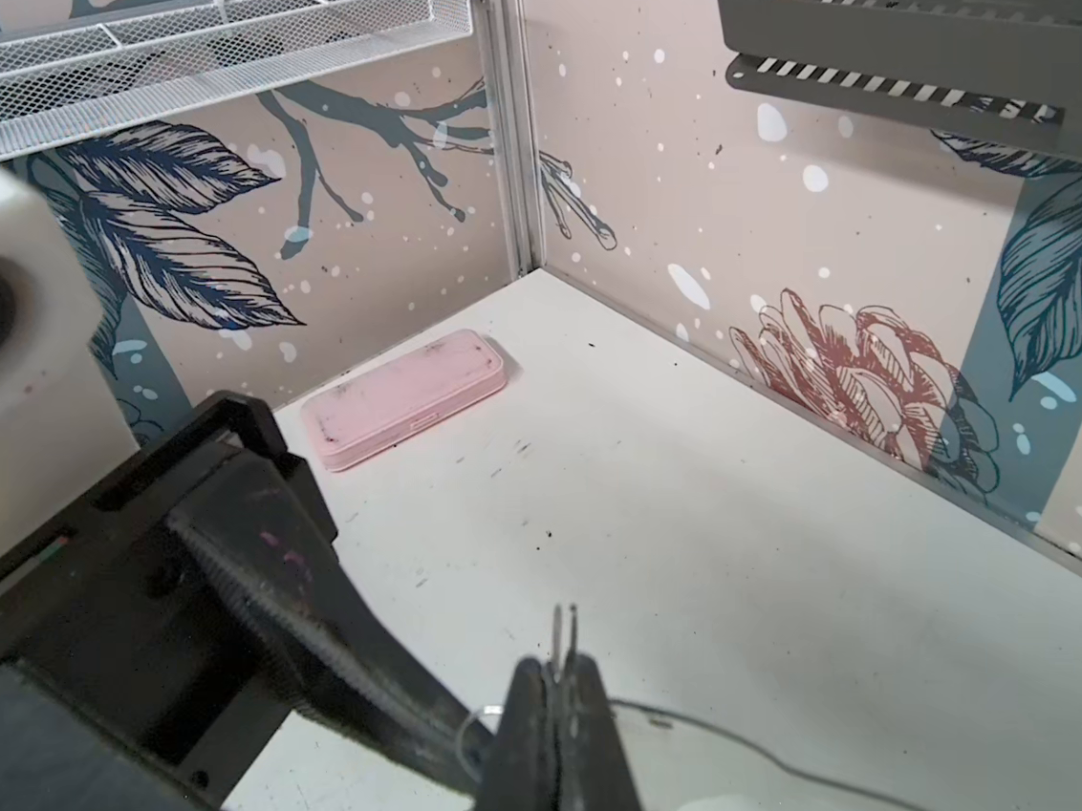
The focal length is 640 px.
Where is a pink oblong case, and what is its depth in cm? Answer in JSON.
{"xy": [408, 398], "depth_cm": 65.5}
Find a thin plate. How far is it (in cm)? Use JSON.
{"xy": [686, 757], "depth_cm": 40.5}
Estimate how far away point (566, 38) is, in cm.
71.9
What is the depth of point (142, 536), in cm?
12.5
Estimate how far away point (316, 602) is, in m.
0.122
